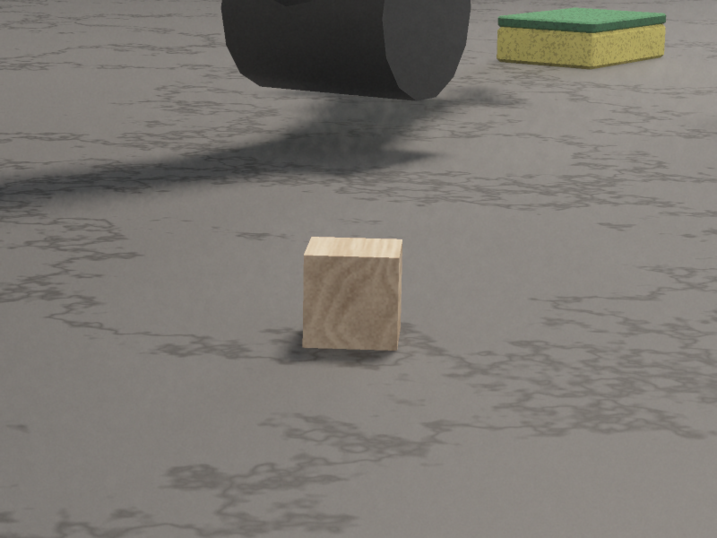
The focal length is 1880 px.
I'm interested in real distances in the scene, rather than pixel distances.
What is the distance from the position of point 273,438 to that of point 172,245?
189 mm

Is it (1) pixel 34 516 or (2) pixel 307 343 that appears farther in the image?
(2) pixel 307 343

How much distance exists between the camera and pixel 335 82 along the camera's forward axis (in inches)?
27.67

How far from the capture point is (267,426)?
37.0 cm

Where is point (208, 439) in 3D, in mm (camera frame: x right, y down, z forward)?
(-29, 33, 360)

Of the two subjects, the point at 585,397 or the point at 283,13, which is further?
the point at 283,13

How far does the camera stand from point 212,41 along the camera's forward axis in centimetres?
116.3

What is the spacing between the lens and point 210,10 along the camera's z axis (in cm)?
141.1

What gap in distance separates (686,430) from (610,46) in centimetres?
70.4

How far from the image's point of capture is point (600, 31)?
104.3 centimetres

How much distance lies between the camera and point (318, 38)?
691mm

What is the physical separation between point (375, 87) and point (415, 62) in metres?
0.017

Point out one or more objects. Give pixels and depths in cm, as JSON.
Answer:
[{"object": "block", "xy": [352, 293], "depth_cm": 42.7}]

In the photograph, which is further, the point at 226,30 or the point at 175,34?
the point at 175,34

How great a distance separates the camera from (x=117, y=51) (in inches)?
43.01

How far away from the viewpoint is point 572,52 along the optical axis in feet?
3.423

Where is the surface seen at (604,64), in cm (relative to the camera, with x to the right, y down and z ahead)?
(13.8, -11.5, 105.0)

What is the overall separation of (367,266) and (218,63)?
0.629 m
